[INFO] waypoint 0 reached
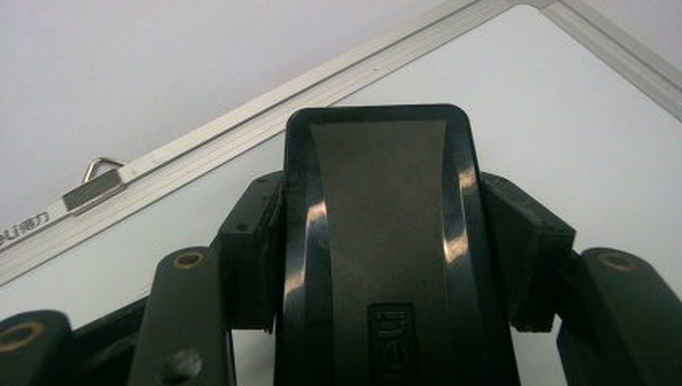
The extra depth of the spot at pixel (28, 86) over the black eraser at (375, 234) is 0.07 meters.
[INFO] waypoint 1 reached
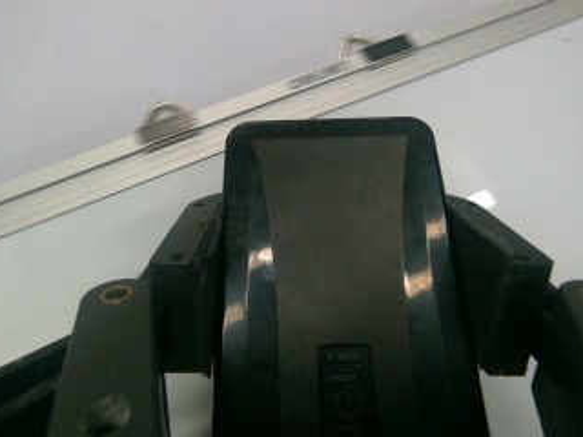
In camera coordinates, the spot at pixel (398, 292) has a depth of 0.08 meters.
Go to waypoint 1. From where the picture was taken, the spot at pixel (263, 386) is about 0.07 meters away.
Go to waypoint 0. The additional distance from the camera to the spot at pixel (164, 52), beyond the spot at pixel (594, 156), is 0.03 meters.
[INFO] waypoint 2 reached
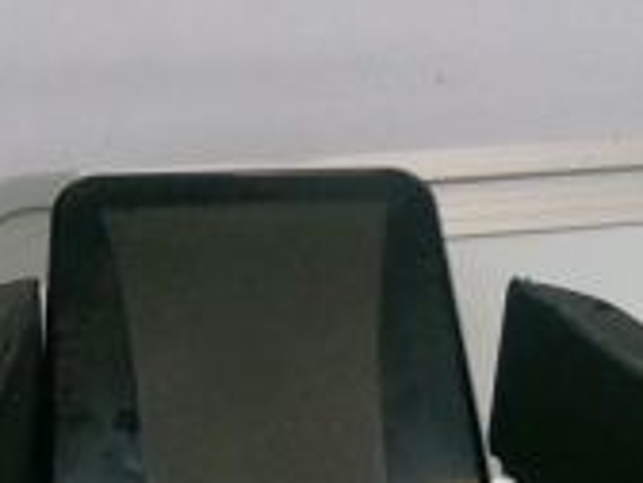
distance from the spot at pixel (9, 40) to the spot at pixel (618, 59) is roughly 0.13 meters
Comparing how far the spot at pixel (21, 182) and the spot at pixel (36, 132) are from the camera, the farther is the spot at pixel (36, 132).
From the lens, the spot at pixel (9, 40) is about 0.17 meters away.
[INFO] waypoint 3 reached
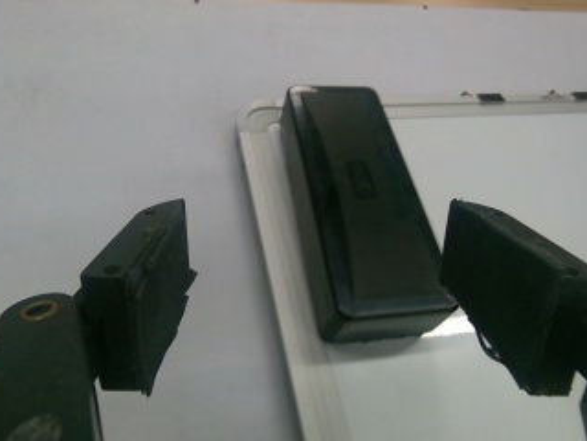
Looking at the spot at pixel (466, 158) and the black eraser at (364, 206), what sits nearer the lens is the black eraser at (364, 206).
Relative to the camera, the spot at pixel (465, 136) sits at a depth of 0.26 meters.
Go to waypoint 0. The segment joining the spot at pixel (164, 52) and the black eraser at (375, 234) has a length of 0.14 meters.
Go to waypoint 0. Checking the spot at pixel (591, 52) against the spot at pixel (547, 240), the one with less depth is the spot at pixel (547, 240).
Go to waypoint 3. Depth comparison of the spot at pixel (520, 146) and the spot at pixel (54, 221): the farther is the spot at pixel (520, 146).
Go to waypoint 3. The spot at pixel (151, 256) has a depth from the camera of 0.08 meters.
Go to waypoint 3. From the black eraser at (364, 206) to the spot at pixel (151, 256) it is 0.12 meters.
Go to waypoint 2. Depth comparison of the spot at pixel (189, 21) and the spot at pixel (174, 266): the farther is the spot at pixel (189, 21).
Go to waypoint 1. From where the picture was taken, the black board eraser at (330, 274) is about 0.08 meters away.
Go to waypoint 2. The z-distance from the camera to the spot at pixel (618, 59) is 0.19 meters.
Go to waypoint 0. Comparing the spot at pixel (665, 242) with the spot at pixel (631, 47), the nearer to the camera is the spot at pixel (665, 242).
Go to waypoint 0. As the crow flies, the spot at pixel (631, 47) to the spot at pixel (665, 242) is 0.09 meters.
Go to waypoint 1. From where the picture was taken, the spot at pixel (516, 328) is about 0.07 meters away.
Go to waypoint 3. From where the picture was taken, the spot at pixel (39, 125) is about 0.21 meters away.
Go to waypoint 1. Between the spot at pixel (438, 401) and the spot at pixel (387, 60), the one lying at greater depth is the spot at pixel (387, 60).
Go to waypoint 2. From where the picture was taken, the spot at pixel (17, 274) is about 0.13 meters away.
